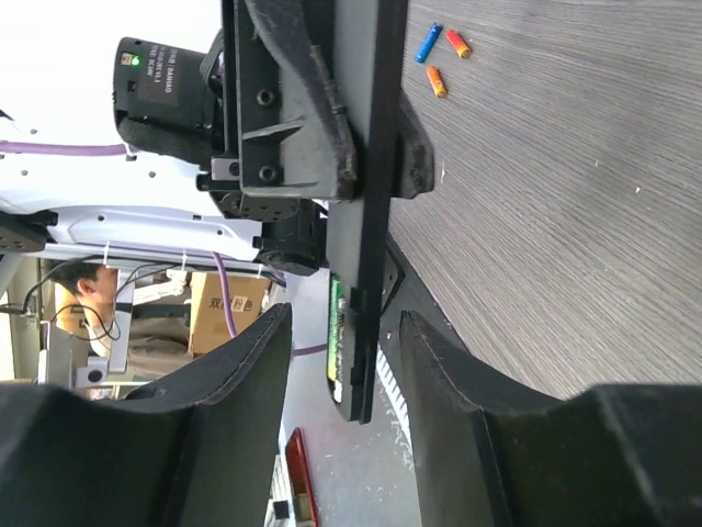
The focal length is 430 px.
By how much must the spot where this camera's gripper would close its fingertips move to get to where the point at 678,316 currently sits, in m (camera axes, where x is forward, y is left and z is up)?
(0.071, -0.172, -0.010)

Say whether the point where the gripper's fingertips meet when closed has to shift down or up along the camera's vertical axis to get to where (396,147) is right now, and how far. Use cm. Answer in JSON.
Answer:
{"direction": "up", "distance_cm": 5.0}

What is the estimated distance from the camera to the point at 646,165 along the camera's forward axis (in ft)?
0.799

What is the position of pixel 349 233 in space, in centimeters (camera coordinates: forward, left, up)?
(13.0, 0.1, 0.9)

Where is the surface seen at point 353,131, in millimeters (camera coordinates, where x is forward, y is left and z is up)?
(119, 0, 36)

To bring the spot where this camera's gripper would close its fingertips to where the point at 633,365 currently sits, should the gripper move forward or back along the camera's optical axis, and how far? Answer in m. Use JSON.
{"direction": "forward", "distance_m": 0.089}

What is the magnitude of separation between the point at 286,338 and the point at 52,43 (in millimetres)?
643

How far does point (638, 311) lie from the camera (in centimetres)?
23.9

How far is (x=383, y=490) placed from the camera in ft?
1.486

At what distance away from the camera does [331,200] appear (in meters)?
0.121

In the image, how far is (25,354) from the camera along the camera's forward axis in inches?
131.27

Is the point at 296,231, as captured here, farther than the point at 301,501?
No

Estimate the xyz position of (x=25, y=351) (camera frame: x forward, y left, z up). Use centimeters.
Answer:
(333.6, 256.8, -69.6)

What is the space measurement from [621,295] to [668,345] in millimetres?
36

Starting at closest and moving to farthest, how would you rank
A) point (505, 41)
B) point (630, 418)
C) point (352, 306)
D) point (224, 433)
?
point (630, 418) < point (224, 433) < point (352, 306) < point (505, 41)

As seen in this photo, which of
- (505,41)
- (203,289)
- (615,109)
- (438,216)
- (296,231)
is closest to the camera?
(615,109)

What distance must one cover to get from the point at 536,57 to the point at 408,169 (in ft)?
0.914

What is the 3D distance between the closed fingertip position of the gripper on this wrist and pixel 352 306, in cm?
1.6

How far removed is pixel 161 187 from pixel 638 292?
32.7 centimetres

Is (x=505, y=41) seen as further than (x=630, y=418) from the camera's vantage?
Yes

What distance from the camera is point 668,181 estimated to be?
23.2cm

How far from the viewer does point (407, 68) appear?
1.665ft

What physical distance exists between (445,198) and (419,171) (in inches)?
12.16

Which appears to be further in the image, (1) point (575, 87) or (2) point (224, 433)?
(1) point (575, 87)

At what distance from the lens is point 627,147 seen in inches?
10.02

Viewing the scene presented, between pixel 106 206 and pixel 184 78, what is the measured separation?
216 millimetres

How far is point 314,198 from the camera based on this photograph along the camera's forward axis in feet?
0.424
